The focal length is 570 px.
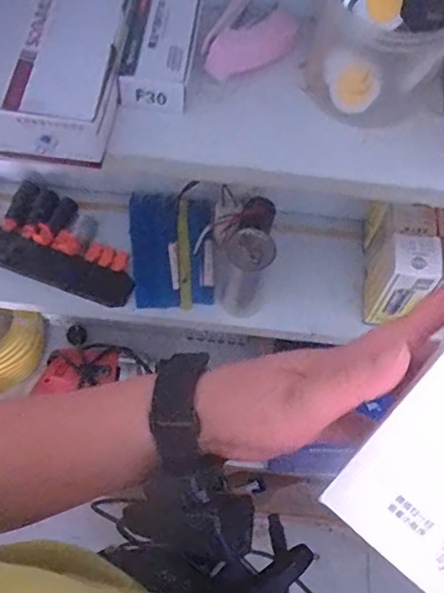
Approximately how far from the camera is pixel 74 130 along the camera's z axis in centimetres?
46.8

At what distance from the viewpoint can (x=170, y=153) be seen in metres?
0.55

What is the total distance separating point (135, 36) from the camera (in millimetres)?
530

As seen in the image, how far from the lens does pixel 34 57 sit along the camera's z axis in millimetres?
495

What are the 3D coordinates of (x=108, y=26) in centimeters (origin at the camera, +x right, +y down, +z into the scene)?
(-9.6, -22.0, 52.6)

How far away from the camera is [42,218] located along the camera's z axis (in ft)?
2.65

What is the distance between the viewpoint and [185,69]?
20.61 inches

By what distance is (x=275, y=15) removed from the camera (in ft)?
1.84

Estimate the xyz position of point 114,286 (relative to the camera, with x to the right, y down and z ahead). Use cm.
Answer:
(-15.0, -0.8, 80.5)

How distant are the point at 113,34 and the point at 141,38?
0.02 metres

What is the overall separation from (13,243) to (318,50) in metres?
0.46

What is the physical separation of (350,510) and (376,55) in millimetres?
387

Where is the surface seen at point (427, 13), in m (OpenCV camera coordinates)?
(0.152, -0.203, 0.470)

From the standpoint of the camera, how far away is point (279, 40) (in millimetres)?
564

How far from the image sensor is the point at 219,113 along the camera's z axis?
1.856 feet
